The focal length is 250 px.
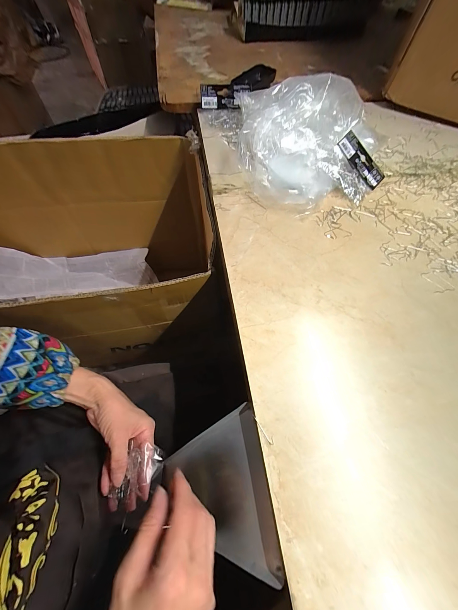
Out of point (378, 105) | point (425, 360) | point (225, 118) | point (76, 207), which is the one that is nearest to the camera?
point (425, 360)

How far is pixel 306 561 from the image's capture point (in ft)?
0.695

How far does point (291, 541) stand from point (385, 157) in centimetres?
60.2

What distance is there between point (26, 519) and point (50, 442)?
7.6 cm

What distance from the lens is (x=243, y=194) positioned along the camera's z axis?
1.371 ft

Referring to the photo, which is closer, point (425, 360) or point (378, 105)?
point (425, 360)

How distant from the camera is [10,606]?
0.749 ft

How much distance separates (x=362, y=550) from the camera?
0.707ft

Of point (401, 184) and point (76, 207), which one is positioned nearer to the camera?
point (401, 184)

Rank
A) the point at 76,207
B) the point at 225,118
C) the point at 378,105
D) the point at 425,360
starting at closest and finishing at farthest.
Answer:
the point at 425,360
the point at 225,118
the point at 378,105
the point at 76,207

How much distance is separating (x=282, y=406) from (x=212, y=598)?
0.163 metres

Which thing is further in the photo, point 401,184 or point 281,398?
point 401,184

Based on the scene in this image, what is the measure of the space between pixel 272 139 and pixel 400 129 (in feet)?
1.002

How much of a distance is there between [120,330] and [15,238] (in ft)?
1.471

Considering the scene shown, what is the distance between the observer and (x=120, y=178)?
58.8 centimetres

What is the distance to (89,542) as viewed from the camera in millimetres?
286

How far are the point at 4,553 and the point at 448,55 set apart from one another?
2.927 feet

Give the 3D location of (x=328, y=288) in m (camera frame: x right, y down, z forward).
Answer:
(0.135, -0.023, 0.339)

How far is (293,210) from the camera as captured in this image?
0.395 meters

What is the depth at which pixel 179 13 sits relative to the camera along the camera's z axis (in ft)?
2.340

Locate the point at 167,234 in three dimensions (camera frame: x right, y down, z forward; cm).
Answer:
(-18.1, -20.7, 74.3)

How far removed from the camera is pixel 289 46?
2.039 ft

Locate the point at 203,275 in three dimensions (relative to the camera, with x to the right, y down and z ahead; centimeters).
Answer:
(-3.9, -4.5, 38.5)
